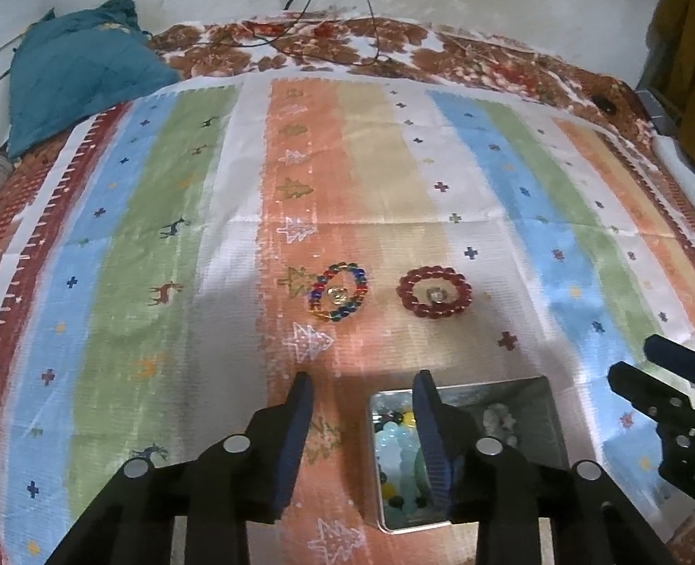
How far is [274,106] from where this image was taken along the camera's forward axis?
51.3 centimetres

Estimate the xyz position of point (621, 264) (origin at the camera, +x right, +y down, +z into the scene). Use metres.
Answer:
(0.415, -0.033, 0.400)

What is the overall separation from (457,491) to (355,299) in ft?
0.859

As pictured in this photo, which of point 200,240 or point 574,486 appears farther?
point 200,240

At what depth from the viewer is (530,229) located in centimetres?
40.5

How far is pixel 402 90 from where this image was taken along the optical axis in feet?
1.981

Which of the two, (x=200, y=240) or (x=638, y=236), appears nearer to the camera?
(x=200, y=240)

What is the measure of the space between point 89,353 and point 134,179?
0.852 feet

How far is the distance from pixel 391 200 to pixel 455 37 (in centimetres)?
74.5

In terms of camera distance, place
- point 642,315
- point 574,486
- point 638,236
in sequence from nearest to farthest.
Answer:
1. point 574,486
2. point 642,315
3. point 638,236

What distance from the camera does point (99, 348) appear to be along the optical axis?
25.9 centimetres

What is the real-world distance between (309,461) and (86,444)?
0.196 metres

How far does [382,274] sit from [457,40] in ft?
2.774

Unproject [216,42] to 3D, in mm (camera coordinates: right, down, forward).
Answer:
(-334, -604, 659)

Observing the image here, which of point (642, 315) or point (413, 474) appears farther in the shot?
point (642, 315)

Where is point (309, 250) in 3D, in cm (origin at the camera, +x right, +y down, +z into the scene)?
(-3.9, -3.3, 34.9)

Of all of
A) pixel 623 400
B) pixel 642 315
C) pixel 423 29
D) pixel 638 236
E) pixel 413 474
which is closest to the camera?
pixel 413 474

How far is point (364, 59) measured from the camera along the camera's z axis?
2.218 ft

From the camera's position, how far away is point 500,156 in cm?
50.5

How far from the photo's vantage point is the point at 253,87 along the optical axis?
555mm

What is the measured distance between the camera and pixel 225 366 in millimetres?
264

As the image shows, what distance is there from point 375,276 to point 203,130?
36.8 centimetres

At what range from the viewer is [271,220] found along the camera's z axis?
367 mm
